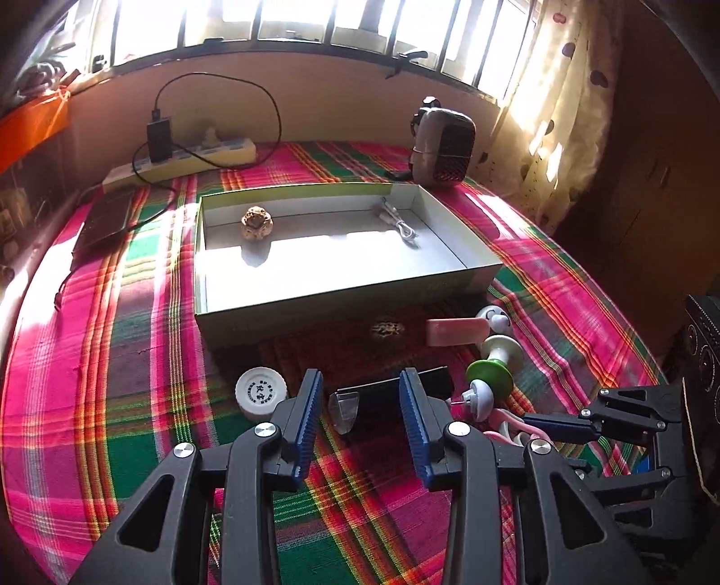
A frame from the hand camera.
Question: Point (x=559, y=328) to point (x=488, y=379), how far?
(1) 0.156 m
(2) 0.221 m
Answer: (1)

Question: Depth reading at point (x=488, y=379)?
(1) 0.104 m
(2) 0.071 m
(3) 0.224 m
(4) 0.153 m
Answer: (4)

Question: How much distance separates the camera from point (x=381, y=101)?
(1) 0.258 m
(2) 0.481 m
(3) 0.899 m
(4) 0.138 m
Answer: (2)

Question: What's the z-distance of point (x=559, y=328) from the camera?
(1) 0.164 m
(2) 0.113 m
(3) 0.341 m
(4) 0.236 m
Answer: (4)

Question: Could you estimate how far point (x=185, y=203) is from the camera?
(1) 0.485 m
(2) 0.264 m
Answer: (2)

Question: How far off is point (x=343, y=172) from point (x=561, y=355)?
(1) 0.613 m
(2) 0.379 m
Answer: (2)

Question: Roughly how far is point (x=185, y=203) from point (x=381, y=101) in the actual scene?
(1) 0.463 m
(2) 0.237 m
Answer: (1)

